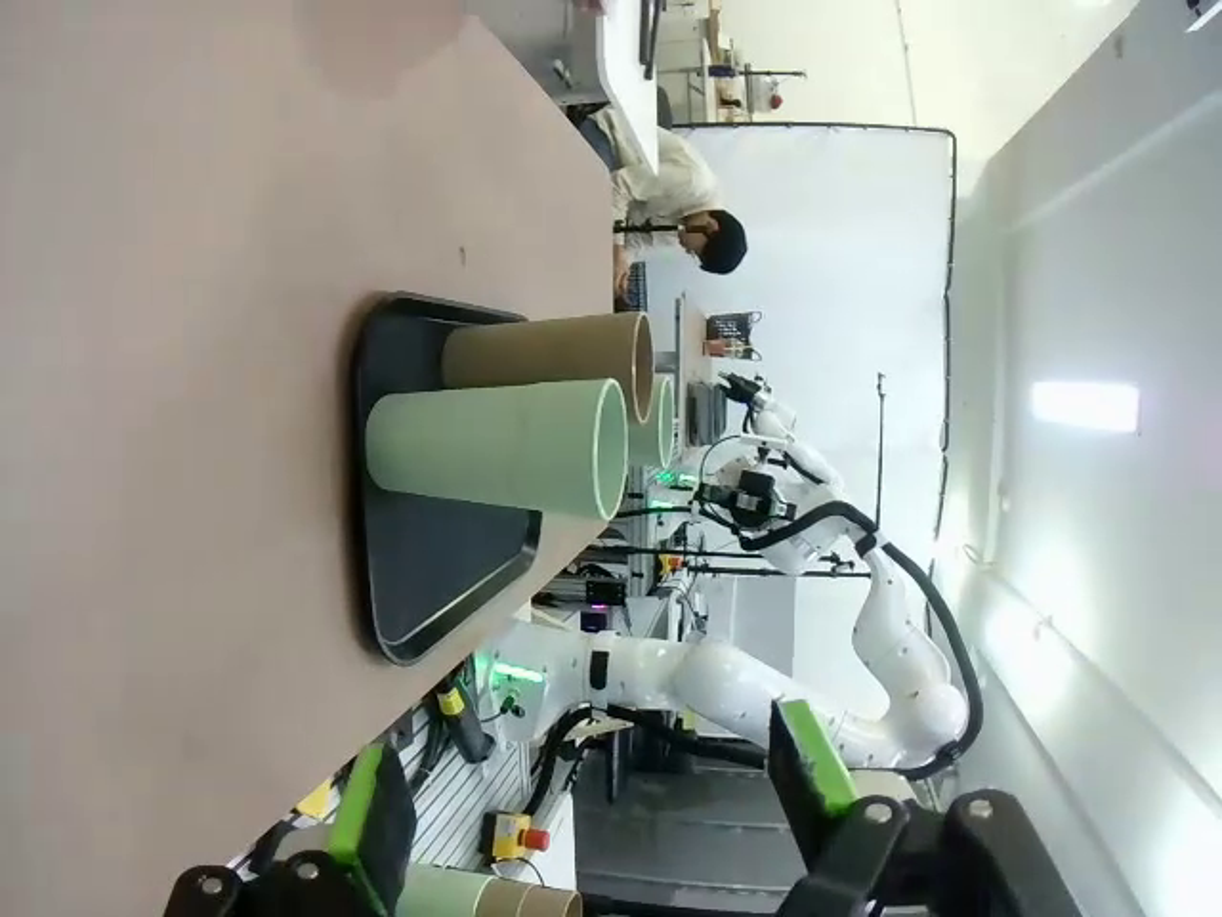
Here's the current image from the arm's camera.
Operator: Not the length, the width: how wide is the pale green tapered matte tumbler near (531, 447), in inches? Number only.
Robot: 2.6
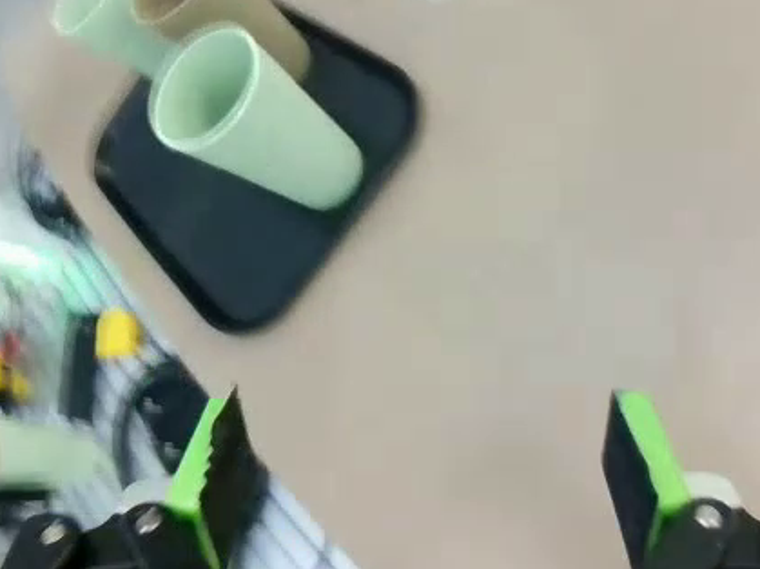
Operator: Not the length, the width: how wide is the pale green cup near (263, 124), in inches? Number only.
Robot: 2.9
